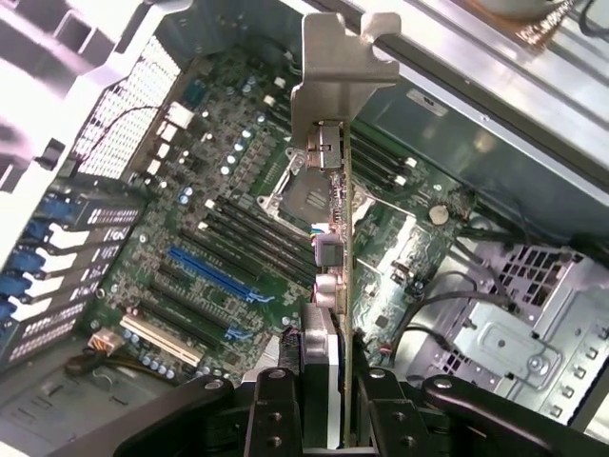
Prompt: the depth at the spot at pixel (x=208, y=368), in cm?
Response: around 37.5 cm

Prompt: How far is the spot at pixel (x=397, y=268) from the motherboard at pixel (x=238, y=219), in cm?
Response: around 16.5 cm

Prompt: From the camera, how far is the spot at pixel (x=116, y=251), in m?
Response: around 0.366 m

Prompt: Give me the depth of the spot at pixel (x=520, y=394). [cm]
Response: around 30.8 cm

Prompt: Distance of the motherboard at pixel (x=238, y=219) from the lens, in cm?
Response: around 36.7 cm

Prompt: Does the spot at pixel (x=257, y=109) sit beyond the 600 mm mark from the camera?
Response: no

